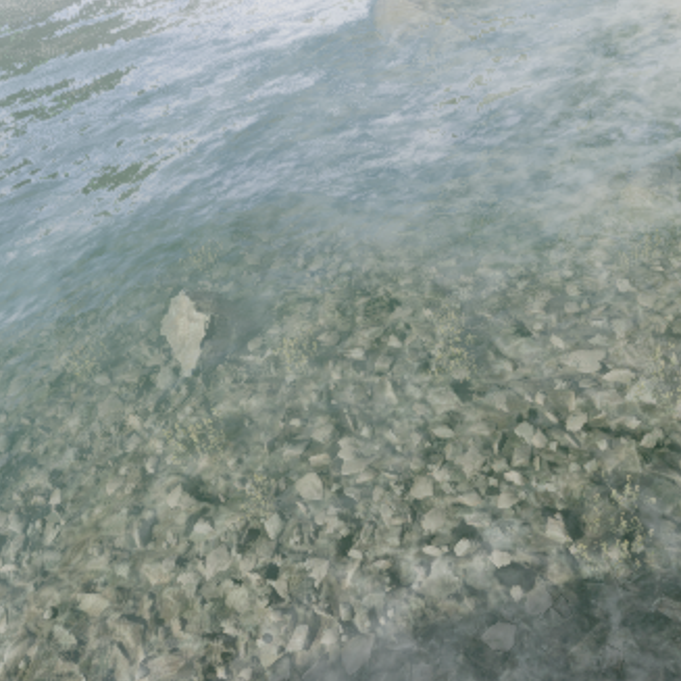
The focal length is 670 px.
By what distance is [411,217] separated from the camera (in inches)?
263

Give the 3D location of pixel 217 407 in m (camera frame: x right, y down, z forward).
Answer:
(-0.92, 0.47, 5.10)

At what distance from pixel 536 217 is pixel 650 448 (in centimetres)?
293

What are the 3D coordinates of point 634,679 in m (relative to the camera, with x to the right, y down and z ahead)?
(1.28, 1.46, 3.02)

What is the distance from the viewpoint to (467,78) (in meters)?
8.37

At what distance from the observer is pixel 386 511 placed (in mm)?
3990

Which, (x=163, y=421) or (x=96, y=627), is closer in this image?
(x=96, y=627)

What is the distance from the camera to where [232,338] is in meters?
5.57

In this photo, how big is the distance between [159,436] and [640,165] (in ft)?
14.5

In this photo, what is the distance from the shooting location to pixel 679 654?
302 cm

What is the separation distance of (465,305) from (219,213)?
3377 millimetres

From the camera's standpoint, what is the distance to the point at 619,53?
25.5 feet

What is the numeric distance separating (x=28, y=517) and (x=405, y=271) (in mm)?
3370

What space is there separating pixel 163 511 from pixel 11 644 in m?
1.10

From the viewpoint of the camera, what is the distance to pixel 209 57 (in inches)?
468

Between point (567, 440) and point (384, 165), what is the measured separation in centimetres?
486

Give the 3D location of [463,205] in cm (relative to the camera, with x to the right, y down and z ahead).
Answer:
(138, -154, 728)

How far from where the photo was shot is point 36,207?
8823 mm

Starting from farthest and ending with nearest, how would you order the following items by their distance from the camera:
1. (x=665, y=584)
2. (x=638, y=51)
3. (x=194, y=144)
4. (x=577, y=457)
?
(x=194, y=144) → (x=638, y=51) → (x=577, y=457) → (x=665, y=584)

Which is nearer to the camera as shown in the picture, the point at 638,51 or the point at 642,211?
the point at 642,211

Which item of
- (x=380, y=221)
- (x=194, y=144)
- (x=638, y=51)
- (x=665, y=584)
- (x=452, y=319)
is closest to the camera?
(x=665, y=584)

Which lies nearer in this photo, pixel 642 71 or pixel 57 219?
pixel 642 71

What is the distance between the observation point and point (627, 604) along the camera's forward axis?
10.6 ft
